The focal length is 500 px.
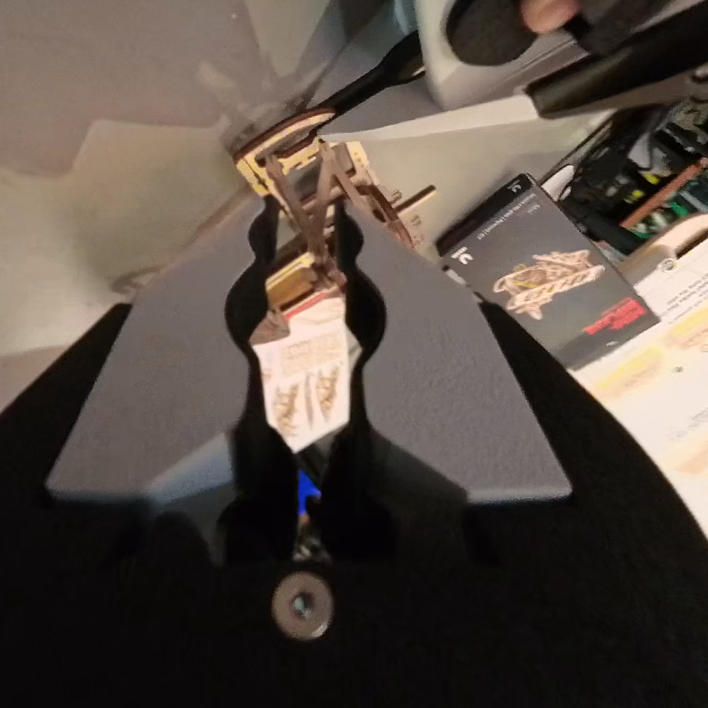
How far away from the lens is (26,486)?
66mm

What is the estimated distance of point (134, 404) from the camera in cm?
7.6

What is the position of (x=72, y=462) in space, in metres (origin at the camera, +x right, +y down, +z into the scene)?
(-0.038, 0.013, 0.068)

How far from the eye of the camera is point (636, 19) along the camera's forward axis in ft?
0.316

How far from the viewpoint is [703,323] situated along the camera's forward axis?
51.6 cm

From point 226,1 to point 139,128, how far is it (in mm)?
40

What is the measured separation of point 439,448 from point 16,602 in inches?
2.05

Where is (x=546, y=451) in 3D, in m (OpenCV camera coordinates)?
(0.025, 0.012, 0.075)

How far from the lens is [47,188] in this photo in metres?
0.122

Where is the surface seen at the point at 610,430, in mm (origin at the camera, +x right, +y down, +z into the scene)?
(36, 9, 78)

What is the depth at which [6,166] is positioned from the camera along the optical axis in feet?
0.354

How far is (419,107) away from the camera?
0.135m

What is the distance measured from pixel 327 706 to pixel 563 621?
0.078 ft

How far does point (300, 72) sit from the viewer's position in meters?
0.145

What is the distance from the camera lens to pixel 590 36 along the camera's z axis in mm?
98
